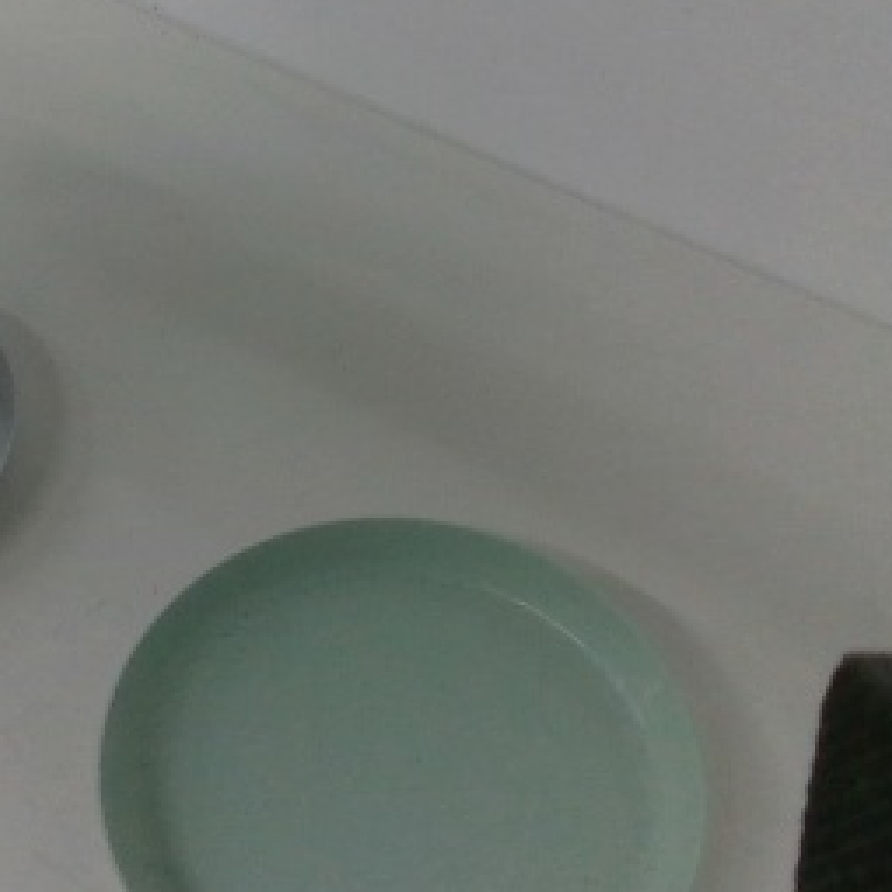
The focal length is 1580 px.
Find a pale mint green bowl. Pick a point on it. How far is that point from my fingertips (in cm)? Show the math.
Where the fingertips would meet: pixel (334, 775), depth ≈ 11.9 cm
Pale mint green bowl: pixel (404, 760), depth ≈ 51.3 cm
Ahead = object depth - fingertip depth = 51.3 - 11.9 = 39.4 cm
Right of the fingertips ≈ 4.5 cm
Down from the fingertips ≈ 10.0 cm
Distance = sqrt(ahead^2 + right^2 + down^2) = sqrt(39.4^2 + 4.5^2 + 10.0^2) = 40.9 cm
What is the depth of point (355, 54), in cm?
75.9
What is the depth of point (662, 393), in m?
0.620
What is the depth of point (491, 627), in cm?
54.6
